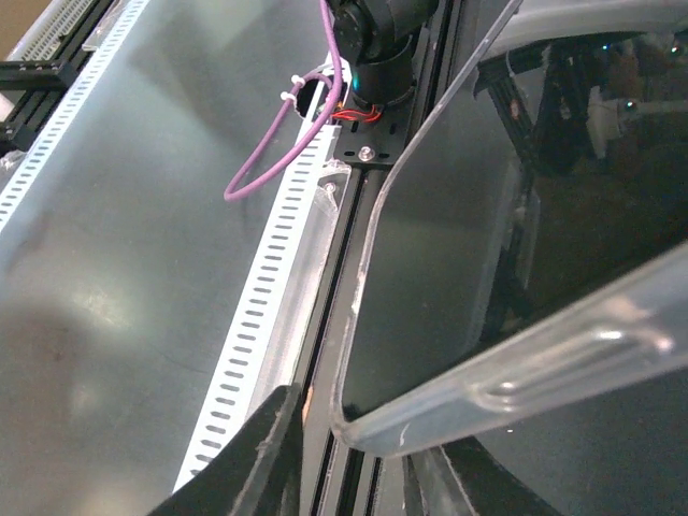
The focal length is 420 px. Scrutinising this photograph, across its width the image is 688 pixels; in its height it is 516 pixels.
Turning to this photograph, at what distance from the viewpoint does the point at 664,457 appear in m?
0.27

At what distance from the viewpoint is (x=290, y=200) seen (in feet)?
1.40

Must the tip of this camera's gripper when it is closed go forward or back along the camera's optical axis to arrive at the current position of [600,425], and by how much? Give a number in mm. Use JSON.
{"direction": "forward", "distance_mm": 187}

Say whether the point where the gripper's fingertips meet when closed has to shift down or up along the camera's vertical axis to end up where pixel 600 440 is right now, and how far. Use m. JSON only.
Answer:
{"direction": "down", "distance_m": 0.088}

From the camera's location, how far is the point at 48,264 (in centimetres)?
45.6

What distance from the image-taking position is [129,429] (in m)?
0.35

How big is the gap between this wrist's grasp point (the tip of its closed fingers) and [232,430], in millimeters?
275

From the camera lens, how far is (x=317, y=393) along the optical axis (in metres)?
0.33

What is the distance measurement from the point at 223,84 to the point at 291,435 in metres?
0.54

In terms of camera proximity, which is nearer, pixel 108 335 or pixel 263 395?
pixel 263 395

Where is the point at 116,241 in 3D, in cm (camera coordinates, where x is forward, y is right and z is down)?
(45.0, -24.0, -1.9)

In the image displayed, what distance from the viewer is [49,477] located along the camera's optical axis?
347 millimetres

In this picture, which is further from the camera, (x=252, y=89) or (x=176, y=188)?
(x=252, y=89)

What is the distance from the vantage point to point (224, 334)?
1.224 ft

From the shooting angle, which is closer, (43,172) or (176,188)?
(176,188)

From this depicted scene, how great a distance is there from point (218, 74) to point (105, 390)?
39.9cm

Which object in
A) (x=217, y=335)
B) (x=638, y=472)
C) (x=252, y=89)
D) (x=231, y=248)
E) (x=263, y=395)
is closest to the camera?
(x=638, y=472)

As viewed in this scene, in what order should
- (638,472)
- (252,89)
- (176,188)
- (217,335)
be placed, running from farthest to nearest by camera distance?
(252,89) → (176,188) → (217,335) → (638,472)

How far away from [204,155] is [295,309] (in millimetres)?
228

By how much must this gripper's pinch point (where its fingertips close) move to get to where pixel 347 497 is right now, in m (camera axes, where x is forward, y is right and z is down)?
(0.202, 0.003, 0.136)

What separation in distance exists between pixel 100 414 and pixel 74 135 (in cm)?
38.0

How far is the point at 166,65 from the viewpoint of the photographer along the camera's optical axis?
578 mm

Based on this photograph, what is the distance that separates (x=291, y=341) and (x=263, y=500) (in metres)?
0.30

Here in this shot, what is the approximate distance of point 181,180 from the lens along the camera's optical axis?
471mm

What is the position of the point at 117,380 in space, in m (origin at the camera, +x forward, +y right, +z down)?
(0.375, -0.200, 0.108)

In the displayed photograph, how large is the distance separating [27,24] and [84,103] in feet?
1.50

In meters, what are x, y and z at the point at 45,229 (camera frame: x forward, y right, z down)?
(0.481, -0.340, -0.035)
